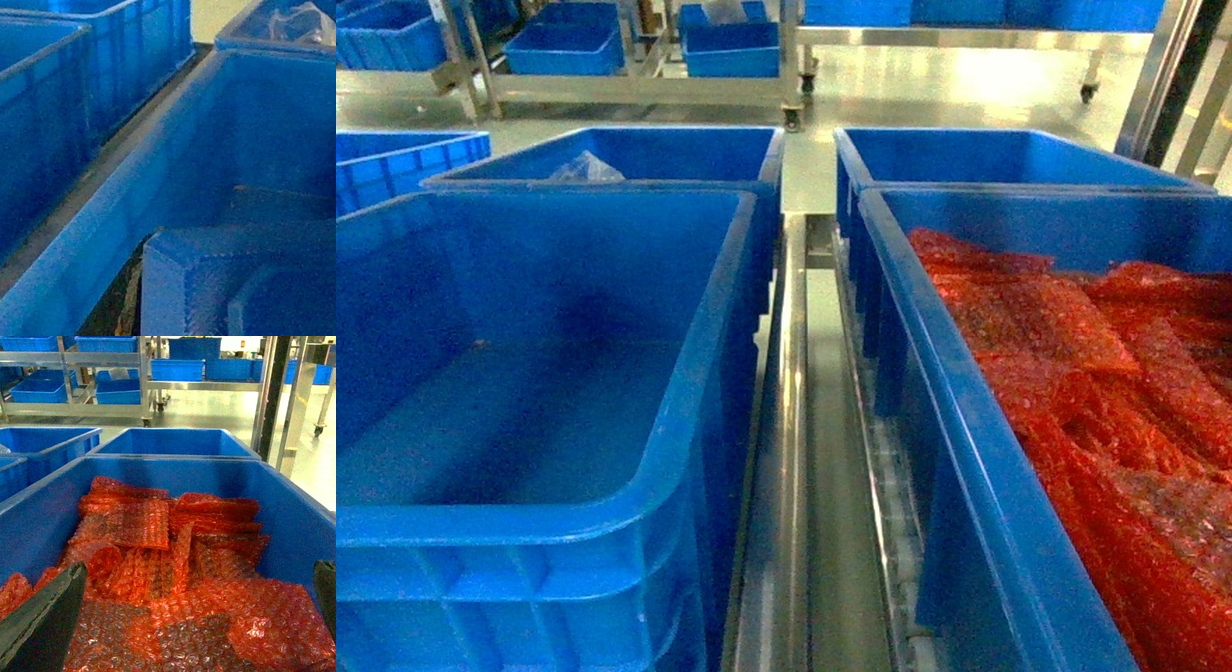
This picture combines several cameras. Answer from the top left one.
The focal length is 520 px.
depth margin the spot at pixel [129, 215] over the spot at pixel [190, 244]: 9 inches
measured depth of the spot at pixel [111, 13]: 27 inches
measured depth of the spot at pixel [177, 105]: 16 inches
